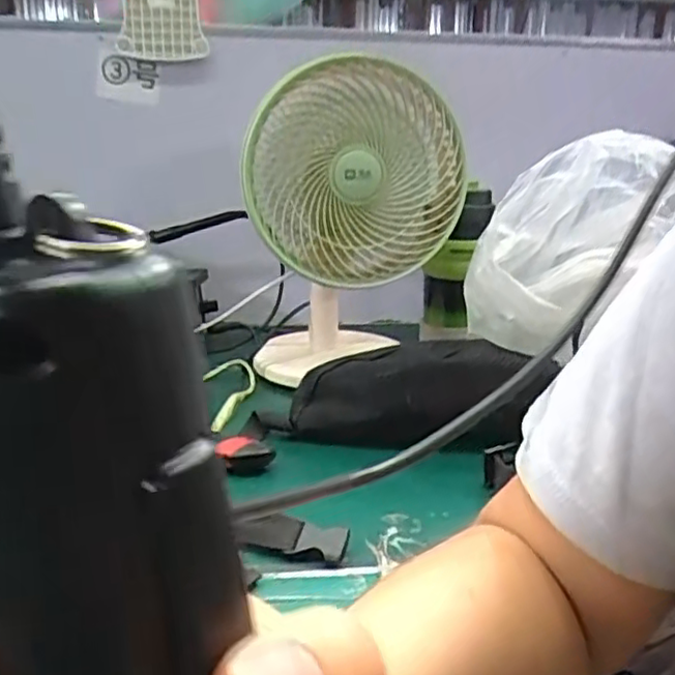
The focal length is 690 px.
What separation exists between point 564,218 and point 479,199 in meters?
0.153

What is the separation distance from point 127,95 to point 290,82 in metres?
0.366

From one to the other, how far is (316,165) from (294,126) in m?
0.042

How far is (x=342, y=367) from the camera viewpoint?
64.6cm

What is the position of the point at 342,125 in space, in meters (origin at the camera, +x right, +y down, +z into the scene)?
(0.005, -0.222, 0.723)

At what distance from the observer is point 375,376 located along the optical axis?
2.087ft

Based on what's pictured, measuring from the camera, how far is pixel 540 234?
27.36 inches

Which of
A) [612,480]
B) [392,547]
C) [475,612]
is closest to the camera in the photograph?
[475,612]

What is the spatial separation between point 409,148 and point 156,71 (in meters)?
0.389

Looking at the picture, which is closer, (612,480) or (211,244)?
(612,480)

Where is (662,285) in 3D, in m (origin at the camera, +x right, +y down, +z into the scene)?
(0.132, -0.021, 0.280)

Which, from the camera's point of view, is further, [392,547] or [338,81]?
[338,81]

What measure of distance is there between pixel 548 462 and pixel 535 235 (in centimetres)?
43.1

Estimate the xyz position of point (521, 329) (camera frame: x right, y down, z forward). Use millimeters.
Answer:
(188, -8, 704)

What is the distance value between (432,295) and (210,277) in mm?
303

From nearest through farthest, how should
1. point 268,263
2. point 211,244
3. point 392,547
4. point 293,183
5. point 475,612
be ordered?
point 475,612 → point 392,547 → point 293,183 → point 211,244 → point 268,263

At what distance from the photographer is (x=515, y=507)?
33.3 centimetres

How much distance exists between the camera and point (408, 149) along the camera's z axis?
0.705 meters

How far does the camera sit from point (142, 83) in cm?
92.8

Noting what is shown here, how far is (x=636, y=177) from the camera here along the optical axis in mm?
668

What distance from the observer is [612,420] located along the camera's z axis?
286mm

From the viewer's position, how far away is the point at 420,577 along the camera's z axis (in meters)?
0.282
